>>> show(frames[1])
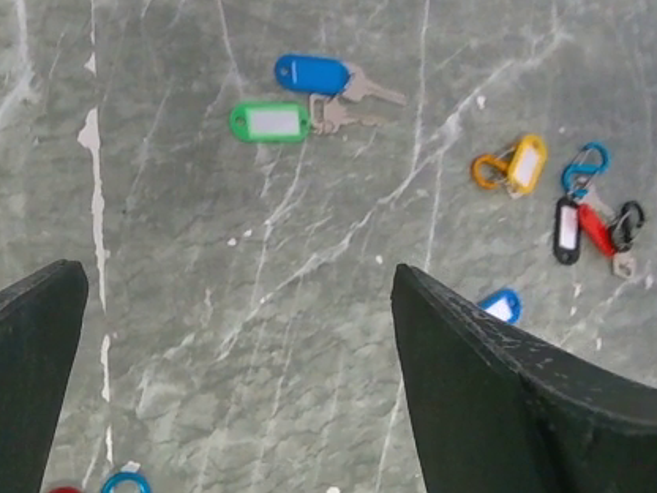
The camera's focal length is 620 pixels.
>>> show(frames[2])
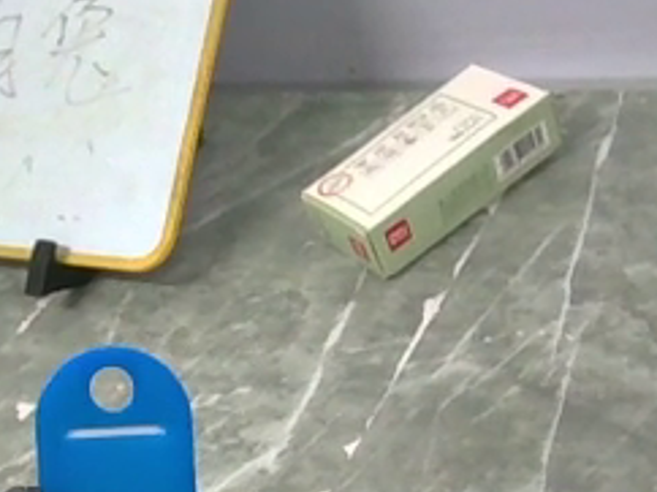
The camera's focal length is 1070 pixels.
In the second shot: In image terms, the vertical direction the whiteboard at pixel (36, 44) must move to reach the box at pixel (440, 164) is down.
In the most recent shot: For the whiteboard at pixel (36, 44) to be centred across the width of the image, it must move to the right.
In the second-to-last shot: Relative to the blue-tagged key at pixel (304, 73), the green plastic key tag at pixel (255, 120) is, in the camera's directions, 2.8 centimetres to the left, 3.0 centimetres down and 1.4 centimetres back.
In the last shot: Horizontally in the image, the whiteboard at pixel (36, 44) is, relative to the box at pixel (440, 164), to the left.
